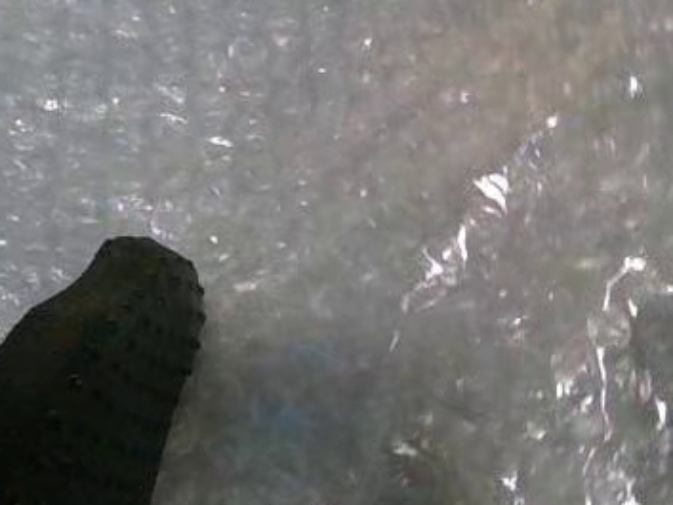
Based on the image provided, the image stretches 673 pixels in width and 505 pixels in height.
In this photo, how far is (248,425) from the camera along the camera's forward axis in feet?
0.323

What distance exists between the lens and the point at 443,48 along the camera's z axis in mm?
125

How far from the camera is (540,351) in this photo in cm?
10.6

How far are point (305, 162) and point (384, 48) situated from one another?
0.084 feet

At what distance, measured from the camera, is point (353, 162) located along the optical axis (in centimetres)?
11.6

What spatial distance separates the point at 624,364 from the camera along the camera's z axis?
105 mm

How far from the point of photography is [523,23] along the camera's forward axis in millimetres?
126

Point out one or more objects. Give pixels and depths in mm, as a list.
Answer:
- bubble wrap (424,246): 111 mm

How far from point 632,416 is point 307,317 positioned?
4.6cm

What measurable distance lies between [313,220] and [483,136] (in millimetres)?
29

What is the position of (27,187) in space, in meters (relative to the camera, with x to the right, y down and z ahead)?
(-0.043, -0.009, 0.112)

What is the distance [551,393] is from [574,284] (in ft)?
0.053

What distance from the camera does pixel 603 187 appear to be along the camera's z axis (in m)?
0.114

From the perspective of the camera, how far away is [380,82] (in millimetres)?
123

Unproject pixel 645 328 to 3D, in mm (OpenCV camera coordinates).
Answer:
(44, 11, 106)
